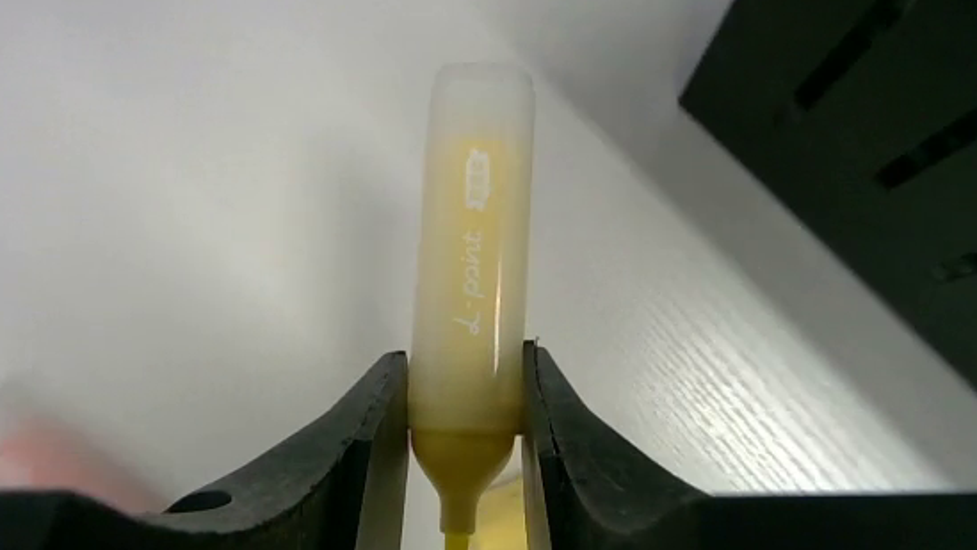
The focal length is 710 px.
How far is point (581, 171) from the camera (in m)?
0.24
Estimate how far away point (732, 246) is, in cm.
23.4
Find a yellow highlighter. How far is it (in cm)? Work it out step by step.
Pixel: (465, 365)
Endpoints: (415, 309), (523, 314)
Span in the image = √((523 − 415)² + (314 − 309)²) = 108 px
Real span ≈ 2.3 cm
Depth = focal length × real span / span in the image = 710 × 2.3 / 108 = 15.1 cm
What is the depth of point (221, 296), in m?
0.23
